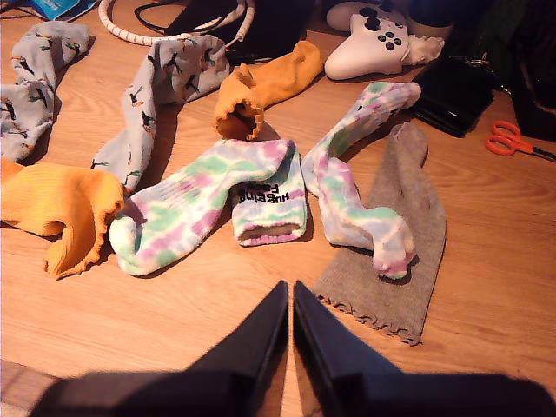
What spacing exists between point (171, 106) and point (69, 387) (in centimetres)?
45.0

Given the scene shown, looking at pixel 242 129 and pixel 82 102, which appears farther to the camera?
pixel 82 102

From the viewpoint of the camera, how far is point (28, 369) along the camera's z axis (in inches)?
11.30

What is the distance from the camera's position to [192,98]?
47.3cm

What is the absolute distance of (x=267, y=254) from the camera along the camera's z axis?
35.0cm

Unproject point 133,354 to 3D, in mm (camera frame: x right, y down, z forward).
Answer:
(-113, 107, 296)

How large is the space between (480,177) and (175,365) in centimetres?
34.5

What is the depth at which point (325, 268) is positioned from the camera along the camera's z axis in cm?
34.4

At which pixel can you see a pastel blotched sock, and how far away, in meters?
(335,195), 0.344 meters

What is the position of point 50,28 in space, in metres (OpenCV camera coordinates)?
(-0.296, -0.231, 0.499)

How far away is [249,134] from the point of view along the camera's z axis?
41.7cm

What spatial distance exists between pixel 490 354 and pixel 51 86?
53.3cm

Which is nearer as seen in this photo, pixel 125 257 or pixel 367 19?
pixel 125 257

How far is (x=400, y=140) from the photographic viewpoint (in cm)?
43.8

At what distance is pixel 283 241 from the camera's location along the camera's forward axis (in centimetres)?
35.3

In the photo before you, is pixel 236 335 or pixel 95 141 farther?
pixel 95 141

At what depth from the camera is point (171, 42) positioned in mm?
428
